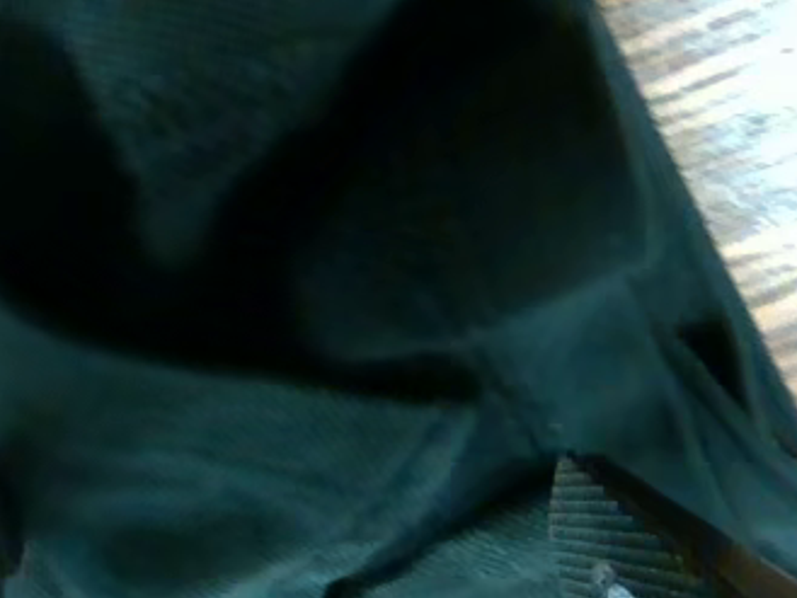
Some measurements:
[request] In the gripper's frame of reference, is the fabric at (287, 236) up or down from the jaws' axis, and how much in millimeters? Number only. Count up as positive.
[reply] 25
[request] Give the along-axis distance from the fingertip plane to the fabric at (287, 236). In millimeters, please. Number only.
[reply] 18
